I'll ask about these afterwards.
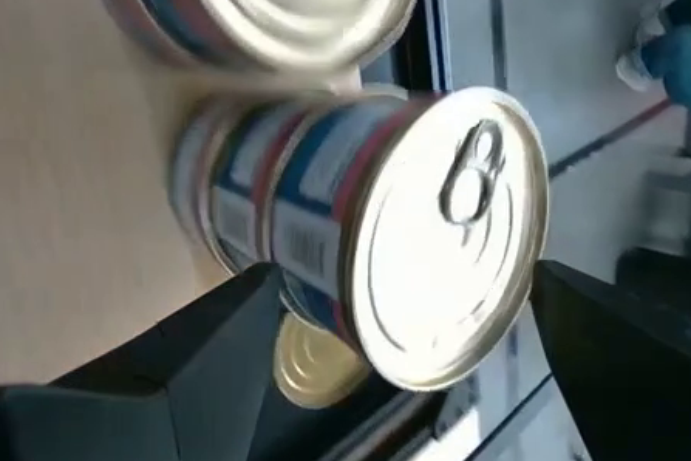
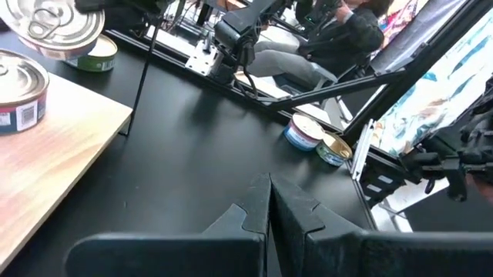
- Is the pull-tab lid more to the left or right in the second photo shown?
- Left.
